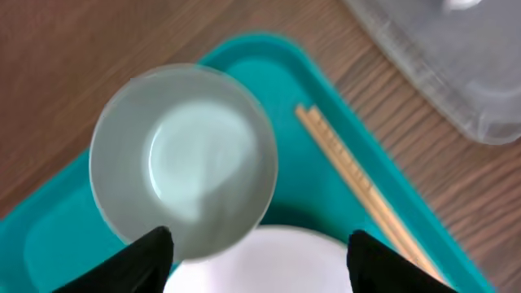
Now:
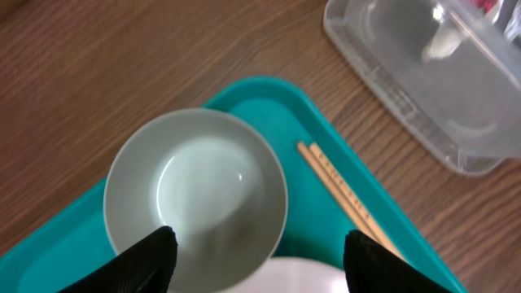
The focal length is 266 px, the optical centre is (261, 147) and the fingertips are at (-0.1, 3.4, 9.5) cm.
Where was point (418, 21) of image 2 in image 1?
out of view
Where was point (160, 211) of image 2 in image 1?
[153, 178]
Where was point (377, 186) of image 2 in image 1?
[382, 155]
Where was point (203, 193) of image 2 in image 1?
[196, 161]
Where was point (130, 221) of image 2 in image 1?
[122, 190]
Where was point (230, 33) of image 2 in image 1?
out of view
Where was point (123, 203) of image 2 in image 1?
[111, 168]
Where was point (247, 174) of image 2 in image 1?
[241, 142]
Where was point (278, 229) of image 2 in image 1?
[268, 196]
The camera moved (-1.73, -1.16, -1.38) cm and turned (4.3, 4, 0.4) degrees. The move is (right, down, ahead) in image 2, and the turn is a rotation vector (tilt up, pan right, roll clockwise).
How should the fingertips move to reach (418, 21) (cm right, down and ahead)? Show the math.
Match in image 1: out of view, so can't triangulate
Depth ≈ 21.6 cm
Right of the camera ≈ 13.0 cm
Down from the camera ≈ -10.4 cm
From the fingertips = (right, down, depth) - fingertips = (13.0, -10.4, 21.6) - (-0.1, 3.4, 9.5) = (13.1, -13.8, 12.1) cm
If I closed now, would that point be between the fingertips? no
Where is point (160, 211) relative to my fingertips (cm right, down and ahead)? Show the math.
Match in image 1: (153, 178)
Lens distortion: small
Without the rotation = (153, 178) rotated by (-4.3, -4, -0.4) degrees = (130, 201)
Shift in x = 130 - 160 = -30 px
Pixels from centre = 130 - 261 = -131 px
Depth = (focal length * move right - pixels from centre * move ahead) / shift = (266 * (-1.73) - (-131) * (-1.38)) / (-30) = (-460.18 - 180.78) / (-30) = -640.96 / (-30) = 21.4 cm
Right of the camera = (x - centre x) * depth / focal length = (160 - 261) * 21.4 / 266 = -8.1 cm
Down from the camera = (y - centre y) * depth / focal length = (211 - 147) * 21.4 / 266 = 5.1 cm
From the fingertips = (right, down, depth) - fingertips = (-8.1, 5.1, 21.4) - (-0.1, 3.4, 9.5) = (-8.0, 1.7, 11.9) cm
If I closed now, would that point be between the fingertips? no
